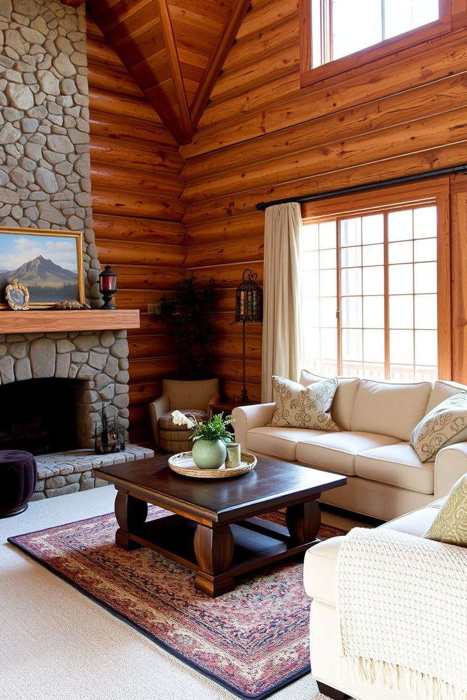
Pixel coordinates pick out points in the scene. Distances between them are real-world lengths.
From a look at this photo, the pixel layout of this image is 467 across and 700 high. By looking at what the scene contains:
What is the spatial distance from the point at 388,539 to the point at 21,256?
4.35 meters

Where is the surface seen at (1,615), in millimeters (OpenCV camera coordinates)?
(-1166, 1331, 3231)

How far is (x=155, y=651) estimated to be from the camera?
2905mm

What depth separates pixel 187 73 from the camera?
263 inches

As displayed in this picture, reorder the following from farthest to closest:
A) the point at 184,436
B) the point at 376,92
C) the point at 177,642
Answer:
the point at 184,436, the point at 376,92, the point at 177,642

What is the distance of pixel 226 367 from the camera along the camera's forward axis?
7177 mm

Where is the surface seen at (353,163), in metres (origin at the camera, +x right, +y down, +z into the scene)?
(1.06, -1.65, 5.52)

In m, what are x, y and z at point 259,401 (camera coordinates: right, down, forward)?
(0.27, 0.54, 6.76)

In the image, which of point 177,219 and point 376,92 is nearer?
point 376,92

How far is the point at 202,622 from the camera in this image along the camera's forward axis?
3.12 meters

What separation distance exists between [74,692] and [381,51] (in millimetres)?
5016

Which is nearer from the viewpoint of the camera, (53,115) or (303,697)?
(303,697)

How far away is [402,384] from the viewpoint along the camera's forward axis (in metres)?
4.91

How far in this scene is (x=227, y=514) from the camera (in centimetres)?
321

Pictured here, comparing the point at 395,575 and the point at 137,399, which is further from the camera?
the point at 137,399

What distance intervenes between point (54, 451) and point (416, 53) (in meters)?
4.74

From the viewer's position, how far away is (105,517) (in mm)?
4714

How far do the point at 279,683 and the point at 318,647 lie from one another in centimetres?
27

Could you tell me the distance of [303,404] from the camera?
517 cm

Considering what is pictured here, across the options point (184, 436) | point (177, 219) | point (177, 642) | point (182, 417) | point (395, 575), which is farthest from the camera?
point (177, 219)

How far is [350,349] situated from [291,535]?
237cm

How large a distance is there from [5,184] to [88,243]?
95cm

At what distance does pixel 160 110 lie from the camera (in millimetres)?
7125
